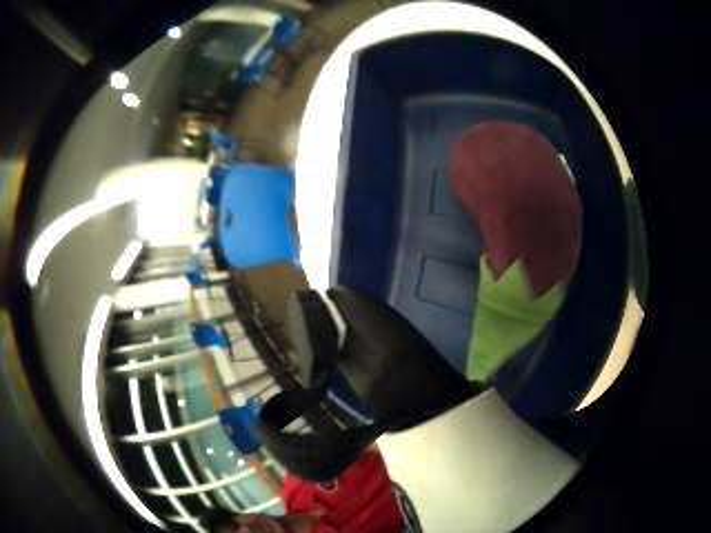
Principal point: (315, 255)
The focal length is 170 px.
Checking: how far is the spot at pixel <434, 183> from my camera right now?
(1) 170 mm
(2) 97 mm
(1) 170 mm
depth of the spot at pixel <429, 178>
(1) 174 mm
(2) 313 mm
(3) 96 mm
(1) 174 mm
